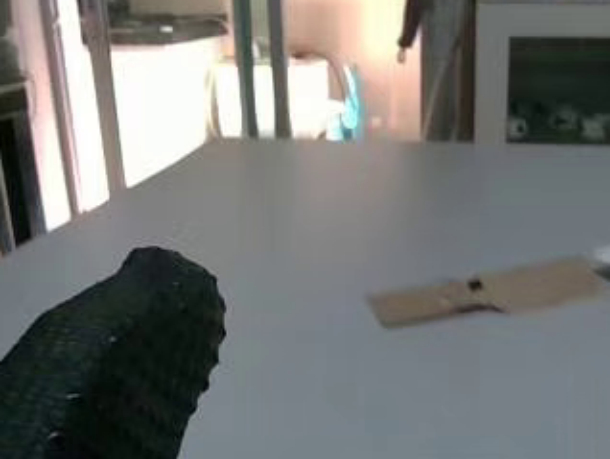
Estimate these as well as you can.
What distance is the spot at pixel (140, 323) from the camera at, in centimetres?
8.4
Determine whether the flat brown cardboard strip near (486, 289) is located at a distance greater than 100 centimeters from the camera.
no
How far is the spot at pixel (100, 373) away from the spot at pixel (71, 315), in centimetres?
1.2
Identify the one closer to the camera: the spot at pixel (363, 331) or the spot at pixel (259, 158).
spot at pixel (363, 331)
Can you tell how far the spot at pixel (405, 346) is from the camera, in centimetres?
47.7
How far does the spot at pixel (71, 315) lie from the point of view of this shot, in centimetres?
8.3
